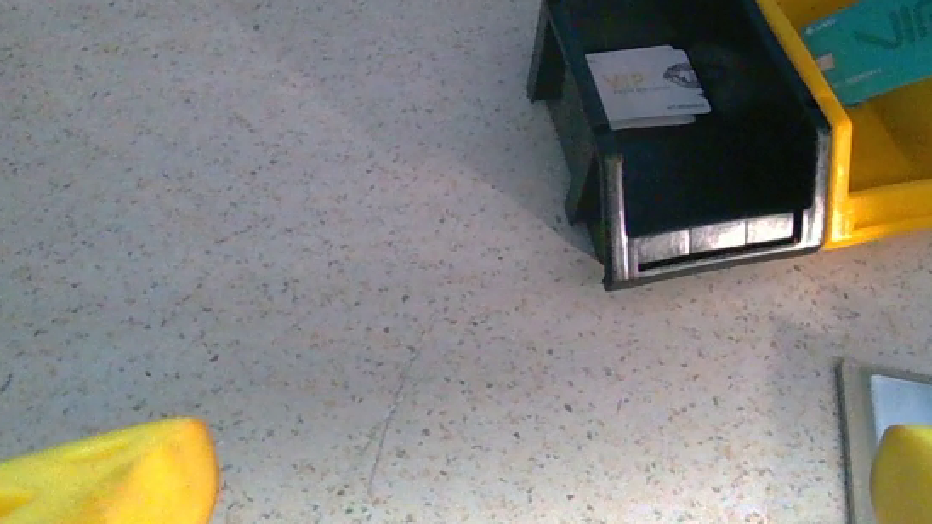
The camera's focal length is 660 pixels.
What's the approach-axis offset to the teal credit card seen at (878,46) from the fingertips?
=> 31.2 cm.
Estimate how far the teal credit card seen at (878,46) sits to the left or right of the gripper tips.
=> 18.9 cm right.
